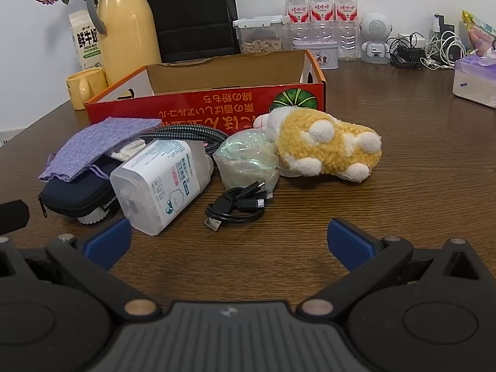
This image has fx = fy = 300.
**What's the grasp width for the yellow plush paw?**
5.8 centimeters

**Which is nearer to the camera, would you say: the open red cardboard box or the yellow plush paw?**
the yellow plush paw

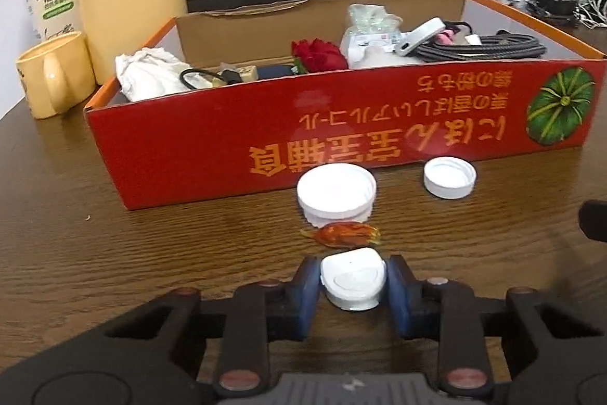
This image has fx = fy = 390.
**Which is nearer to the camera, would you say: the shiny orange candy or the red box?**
the shiny orange candy

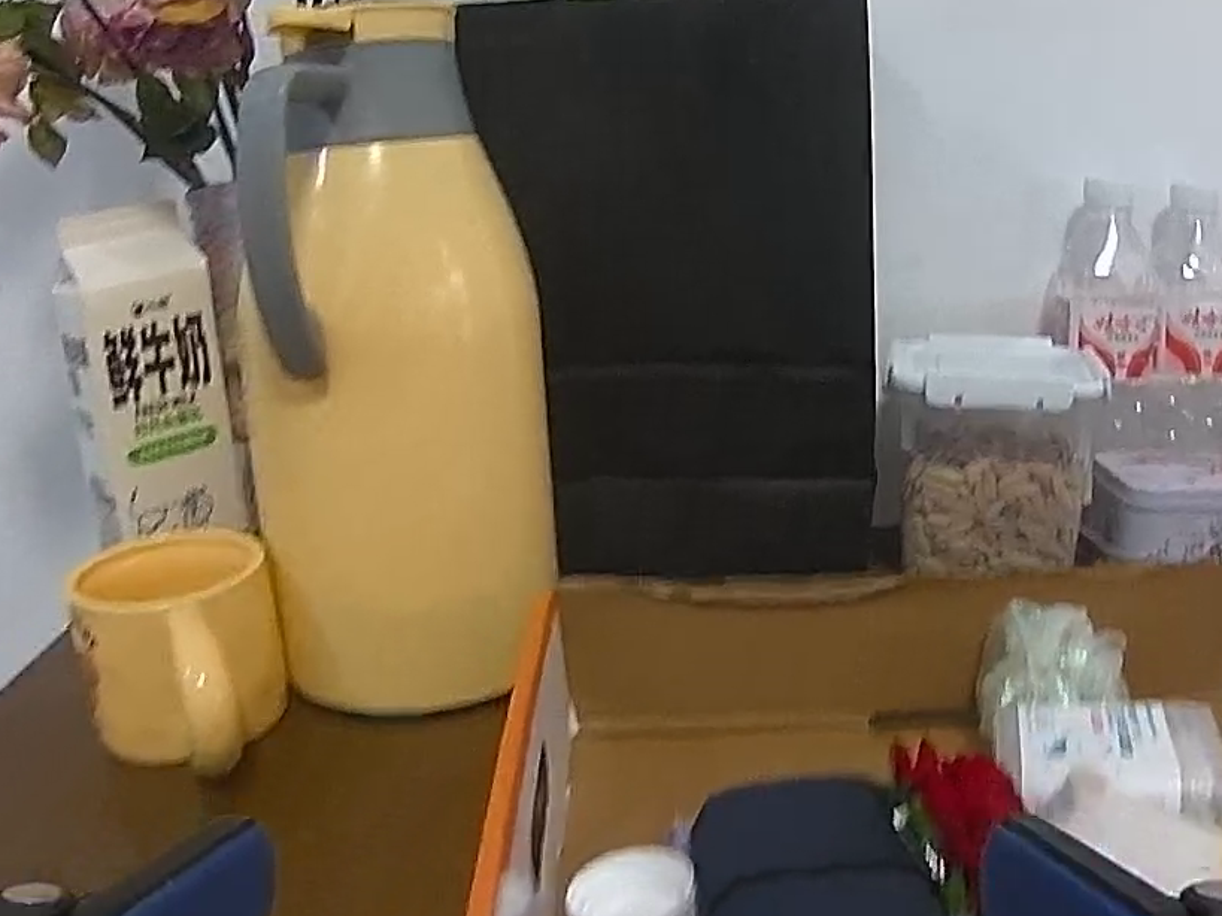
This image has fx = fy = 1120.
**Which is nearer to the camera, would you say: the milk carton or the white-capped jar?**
the white-capped jar

